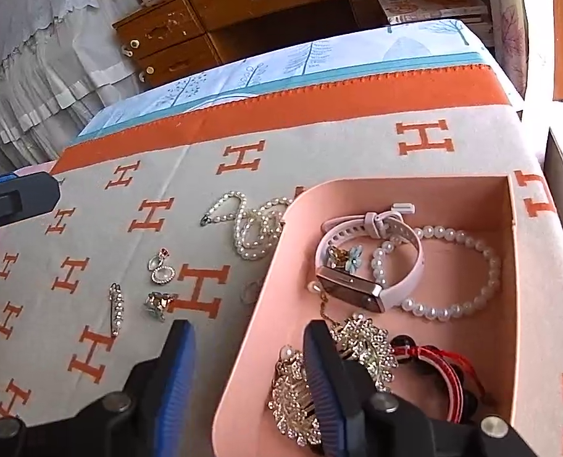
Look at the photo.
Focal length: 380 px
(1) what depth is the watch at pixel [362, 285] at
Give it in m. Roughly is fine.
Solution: 0.20
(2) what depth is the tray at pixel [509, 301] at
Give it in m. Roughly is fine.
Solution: 0.16
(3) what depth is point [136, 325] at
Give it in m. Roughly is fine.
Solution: 0.27
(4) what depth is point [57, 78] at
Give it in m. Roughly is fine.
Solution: 1.28
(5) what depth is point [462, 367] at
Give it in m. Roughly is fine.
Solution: 0.16
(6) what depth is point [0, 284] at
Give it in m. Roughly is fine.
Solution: 0.39
